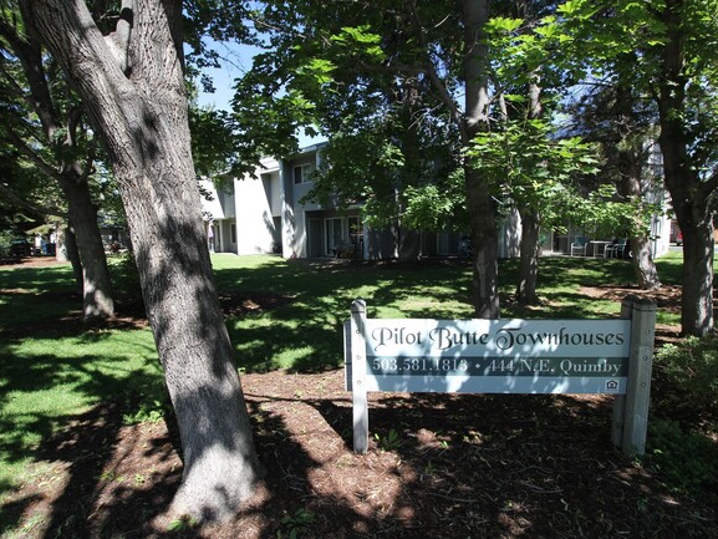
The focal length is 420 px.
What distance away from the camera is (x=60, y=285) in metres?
13.5

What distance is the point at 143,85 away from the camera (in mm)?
2476

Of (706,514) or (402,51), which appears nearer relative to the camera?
(706,514)

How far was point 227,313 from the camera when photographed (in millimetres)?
9006

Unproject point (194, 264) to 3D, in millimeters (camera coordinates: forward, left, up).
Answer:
(2596, 1018, 30)

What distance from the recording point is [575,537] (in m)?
2.32

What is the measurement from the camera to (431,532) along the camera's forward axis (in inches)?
94.4

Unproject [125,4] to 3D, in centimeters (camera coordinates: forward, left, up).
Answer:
(263, 147, 166)

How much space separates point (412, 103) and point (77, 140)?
21.5 feet

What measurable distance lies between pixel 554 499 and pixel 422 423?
119 centimetres

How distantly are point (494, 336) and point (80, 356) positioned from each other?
597cm

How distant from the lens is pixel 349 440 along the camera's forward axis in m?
3.31

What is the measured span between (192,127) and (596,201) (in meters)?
7.23

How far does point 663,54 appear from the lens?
537 centimetres

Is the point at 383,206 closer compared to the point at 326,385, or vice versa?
the point at 326,385

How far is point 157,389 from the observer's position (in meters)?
4.28

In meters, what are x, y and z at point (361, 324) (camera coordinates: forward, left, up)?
(2.98, -0.02, -0.39)

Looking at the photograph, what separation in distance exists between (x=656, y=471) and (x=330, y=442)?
7.55 ft

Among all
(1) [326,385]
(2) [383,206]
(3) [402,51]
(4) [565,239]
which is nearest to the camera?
(1) [326,385]

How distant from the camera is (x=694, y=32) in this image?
4.41 metres

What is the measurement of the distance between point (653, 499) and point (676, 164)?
4678 mm

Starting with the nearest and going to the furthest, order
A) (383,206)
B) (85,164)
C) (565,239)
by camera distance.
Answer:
(85,164), (383,206), (565,239)
